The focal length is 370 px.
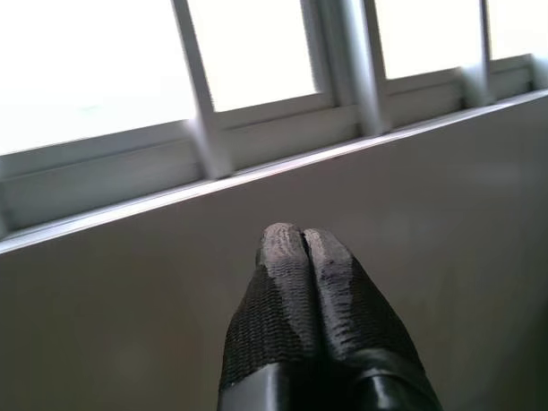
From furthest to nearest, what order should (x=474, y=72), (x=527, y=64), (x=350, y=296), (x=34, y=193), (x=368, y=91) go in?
1. (x=527, y=64)
2. (x=474, y=72)
3. (x=368, y=91)
4. (x=34, y=193)
5. (x=350, y=296)

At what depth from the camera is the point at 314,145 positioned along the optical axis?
385mm

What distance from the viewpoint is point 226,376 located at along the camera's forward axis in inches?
2.37

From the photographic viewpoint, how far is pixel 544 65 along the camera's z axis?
554mm

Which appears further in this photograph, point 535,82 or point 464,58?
point 535,82

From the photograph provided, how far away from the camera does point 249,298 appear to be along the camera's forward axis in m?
0.070

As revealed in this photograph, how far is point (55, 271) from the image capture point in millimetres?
206

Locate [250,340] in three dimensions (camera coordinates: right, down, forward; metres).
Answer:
(-0.004, 0.023, 0.061)

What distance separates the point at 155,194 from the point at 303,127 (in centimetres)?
16.9

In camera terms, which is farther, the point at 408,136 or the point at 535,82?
the point at 535,82

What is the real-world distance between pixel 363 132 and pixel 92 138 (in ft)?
0.899

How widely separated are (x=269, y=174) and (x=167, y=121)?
0.110 metres

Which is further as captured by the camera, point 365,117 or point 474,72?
point 474,72

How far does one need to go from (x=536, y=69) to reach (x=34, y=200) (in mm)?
697

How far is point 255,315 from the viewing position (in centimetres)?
6.3

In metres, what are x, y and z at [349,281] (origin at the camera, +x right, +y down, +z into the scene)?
(0.014, 0.014, 0.067)

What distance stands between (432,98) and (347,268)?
46.6cm

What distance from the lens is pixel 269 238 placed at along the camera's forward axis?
87 millimetres

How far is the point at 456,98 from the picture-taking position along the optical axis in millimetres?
489

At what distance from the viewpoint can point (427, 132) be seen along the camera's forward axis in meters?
0.342

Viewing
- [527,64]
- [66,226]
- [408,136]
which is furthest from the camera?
[527,64]

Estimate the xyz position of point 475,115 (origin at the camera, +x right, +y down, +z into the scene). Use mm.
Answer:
(218, -98, 386)
